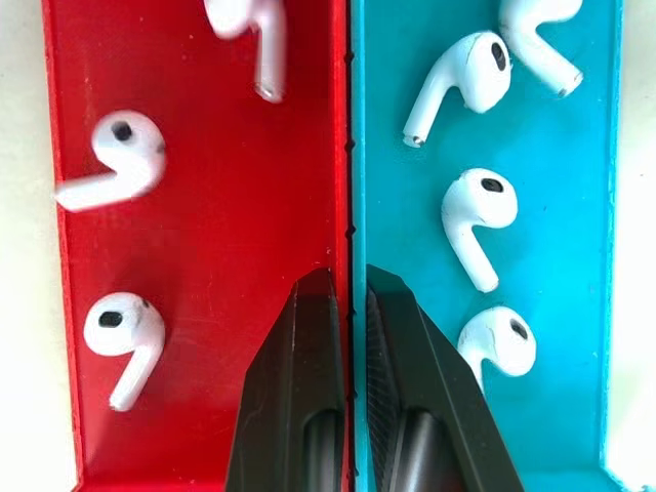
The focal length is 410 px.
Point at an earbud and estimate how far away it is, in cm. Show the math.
Pixel: (124, 323)
Endpoints: (110, 294), (144, 383)
Apparent size = √((144 - 110)² + (383 - 294)²) = 95 px
Actual size ≈ 3.0 cm
Depth = focal length × actual size / apparent size = 410 × 3.0 / 95 = 12.9 cm
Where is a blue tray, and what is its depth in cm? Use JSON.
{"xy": [549, 144], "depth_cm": 12.9}
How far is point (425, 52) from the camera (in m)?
0.12
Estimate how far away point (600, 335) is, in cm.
13.4
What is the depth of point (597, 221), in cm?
13.3
